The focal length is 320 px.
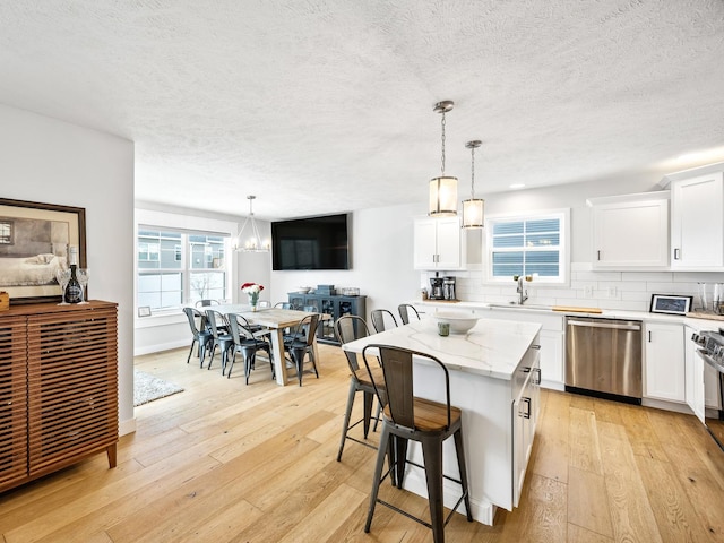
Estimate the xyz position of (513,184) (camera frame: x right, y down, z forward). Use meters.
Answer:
(1.92, -1.10, 4.12)

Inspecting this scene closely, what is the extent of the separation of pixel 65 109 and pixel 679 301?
5636 millimetres

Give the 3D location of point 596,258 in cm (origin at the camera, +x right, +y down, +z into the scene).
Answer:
(274, -15, 378)

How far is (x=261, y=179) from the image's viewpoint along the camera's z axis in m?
3.88

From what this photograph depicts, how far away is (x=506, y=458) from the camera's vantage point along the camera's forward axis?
1.69 m

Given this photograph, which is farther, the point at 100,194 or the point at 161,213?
the point at 161,213

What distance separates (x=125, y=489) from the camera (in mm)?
2076

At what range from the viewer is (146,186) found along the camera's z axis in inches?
165

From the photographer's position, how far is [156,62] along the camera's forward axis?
1.68 meters

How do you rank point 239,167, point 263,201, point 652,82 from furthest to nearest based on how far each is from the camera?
1. point 263,201
2. point 239,167
3. point 652,82

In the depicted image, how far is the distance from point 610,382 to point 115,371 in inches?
179

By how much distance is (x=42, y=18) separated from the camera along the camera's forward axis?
4.50 feet

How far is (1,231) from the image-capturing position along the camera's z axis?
2119mm

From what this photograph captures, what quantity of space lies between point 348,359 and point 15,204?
2447 millimetres

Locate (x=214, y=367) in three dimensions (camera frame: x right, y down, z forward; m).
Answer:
(-2.09, 1.36, 4.60)

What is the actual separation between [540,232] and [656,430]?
2463 millimetres

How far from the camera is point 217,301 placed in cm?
609

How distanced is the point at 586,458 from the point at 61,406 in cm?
364

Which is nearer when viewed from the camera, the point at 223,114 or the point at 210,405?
the point at 223,114

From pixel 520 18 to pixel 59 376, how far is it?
10.4ft

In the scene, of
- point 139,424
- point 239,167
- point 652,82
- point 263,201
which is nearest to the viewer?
point 652,82

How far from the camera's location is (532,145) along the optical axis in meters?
2.81
